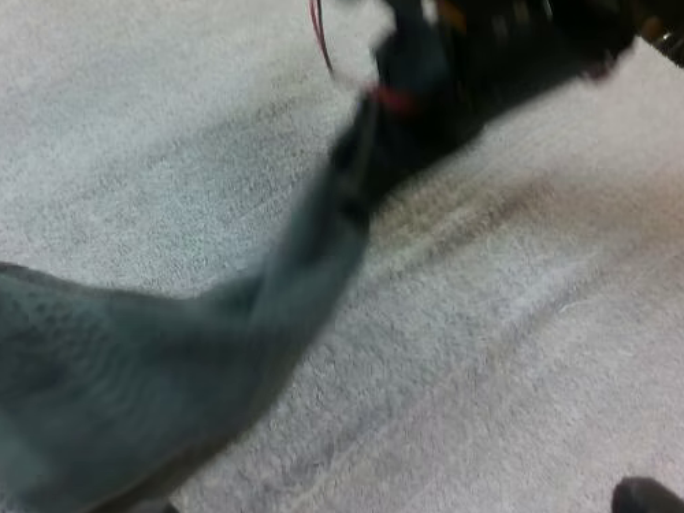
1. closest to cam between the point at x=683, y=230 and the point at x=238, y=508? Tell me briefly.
The point at x=238, y=508 is nearer the lens.
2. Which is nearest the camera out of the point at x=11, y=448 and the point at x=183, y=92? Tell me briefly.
The nearer one is the point at x=11, y=448.
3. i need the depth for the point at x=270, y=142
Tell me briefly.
I'd say 46.7 cm.
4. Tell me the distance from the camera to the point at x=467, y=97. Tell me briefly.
Roughly 33.4 cm.
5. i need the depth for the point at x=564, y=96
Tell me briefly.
Roughly 53.4 cm.
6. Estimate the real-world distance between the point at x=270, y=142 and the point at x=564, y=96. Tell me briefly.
Around 19.9 cm.
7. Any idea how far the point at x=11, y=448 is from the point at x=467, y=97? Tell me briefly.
That's roughly 22.9 cm.
